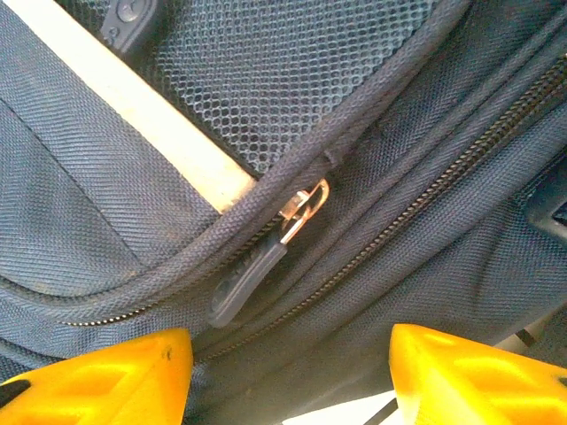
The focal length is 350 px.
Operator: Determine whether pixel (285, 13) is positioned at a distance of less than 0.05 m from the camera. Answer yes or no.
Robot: no
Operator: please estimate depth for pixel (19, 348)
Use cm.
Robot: I'd estimate 9.5 cm.
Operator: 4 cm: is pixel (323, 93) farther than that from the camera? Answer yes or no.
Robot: yes
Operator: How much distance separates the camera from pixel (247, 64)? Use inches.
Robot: About 3.1 in.
